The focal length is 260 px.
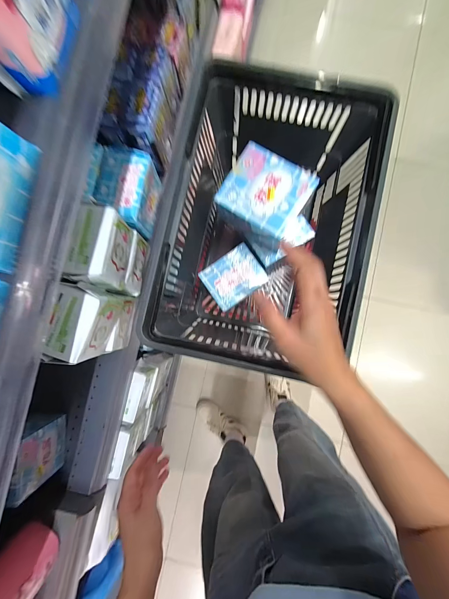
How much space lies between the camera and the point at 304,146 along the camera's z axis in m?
0.57

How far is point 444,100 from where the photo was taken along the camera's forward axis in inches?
49.33

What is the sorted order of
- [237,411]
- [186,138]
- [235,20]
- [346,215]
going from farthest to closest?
[237,411] → [235,20] → [346,215] → [186,138]

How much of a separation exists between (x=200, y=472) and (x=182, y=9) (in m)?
1.32

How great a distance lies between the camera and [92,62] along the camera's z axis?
0.28m

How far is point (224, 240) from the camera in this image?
0.64m

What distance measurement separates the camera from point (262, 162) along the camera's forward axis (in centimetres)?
41.8

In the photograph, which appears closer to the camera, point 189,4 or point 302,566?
point 302,566

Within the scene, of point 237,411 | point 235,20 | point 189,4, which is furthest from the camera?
point 237,411

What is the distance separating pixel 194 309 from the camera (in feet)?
2.06

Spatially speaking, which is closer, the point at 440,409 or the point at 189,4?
the point at 189,4

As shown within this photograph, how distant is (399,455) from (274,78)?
53.8 centimetres

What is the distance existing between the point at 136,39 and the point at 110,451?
2.850 ft

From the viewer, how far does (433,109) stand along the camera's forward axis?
4.211 ft

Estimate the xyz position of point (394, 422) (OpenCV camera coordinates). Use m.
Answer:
(0.174, 0.125, 0.264)

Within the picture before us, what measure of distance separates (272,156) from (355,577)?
599 mm

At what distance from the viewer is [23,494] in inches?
18.40

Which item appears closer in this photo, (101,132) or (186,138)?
(186,138)

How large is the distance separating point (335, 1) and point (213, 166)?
51.24 inches

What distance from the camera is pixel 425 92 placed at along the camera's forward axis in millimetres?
1340

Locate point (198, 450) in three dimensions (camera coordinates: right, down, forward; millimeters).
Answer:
(-102, 594, 1016)

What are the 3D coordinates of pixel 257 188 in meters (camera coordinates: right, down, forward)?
(0.053, -0.178, 0.416)

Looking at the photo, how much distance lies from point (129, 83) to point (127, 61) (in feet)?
0.13
